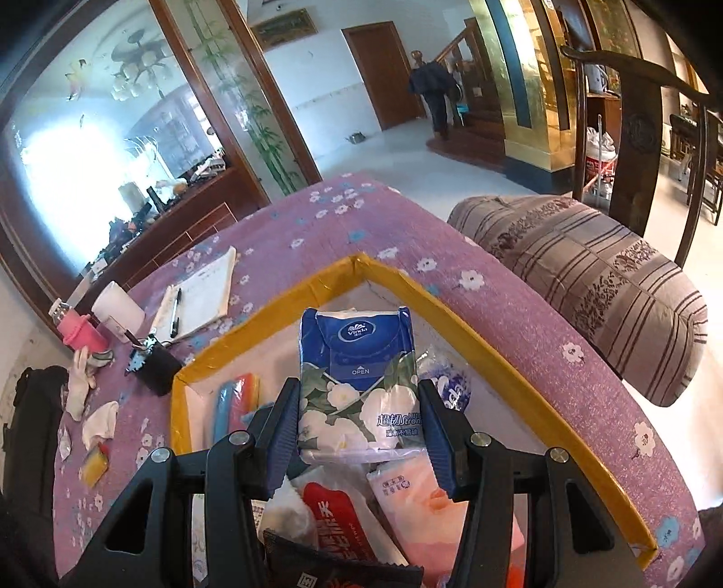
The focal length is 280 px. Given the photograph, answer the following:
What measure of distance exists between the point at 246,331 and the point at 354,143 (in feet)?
14.681

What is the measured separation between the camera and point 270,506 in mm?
111

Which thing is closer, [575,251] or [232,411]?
[232,411]

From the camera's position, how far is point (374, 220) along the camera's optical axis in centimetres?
36.9

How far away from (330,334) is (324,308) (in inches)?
5.44

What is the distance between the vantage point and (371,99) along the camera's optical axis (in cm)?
355.0

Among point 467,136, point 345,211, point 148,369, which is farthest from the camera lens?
point 467,136

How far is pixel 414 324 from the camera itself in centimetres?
22.0

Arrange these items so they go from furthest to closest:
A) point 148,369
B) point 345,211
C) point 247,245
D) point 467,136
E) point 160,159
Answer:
1. point 467,136
2. point 160,159
3. point 247,245
4. point 345,211
5. point 148,369

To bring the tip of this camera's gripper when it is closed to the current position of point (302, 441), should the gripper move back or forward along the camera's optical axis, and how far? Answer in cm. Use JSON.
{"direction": "back", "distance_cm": 3.1}

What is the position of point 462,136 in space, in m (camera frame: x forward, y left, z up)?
(2.323, -1.105, 1.837)

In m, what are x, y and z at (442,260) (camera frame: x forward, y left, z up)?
(0.265, -0.085, 0.051)

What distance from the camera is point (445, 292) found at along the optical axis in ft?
0.771

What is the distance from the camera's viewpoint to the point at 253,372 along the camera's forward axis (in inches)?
9.82

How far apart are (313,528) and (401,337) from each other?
0.102 metres

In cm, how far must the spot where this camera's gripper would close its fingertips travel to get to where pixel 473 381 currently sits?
8.7

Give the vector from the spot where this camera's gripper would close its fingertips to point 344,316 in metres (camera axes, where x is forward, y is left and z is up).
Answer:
(0.004, 0.007, 0.034)

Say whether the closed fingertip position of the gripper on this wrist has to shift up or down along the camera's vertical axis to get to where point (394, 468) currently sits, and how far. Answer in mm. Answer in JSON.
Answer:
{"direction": "down", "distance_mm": 36}

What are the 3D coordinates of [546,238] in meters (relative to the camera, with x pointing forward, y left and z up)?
(0.482, -0.409, 0.159)

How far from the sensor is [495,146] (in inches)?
76.03

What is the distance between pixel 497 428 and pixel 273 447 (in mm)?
135

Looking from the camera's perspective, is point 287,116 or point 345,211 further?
point 287,116

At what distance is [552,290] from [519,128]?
66.54 inches

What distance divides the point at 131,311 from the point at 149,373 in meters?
0.276

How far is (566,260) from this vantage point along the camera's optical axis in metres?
0.424

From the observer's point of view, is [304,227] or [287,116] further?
[287,116]

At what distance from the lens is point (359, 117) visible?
3695mm
